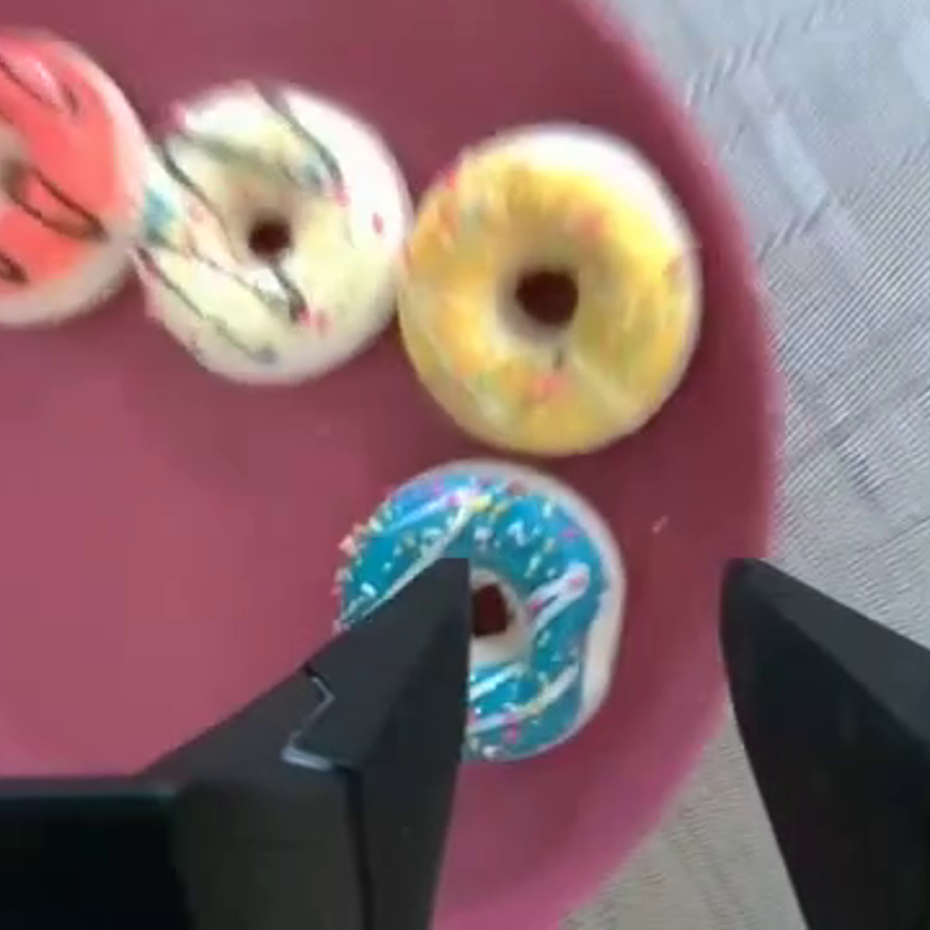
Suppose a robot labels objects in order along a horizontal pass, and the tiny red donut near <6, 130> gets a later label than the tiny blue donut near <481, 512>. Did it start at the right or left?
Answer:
right
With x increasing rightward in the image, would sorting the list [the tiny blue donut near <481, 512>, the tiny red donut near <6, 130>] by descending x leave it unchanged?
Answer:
yes
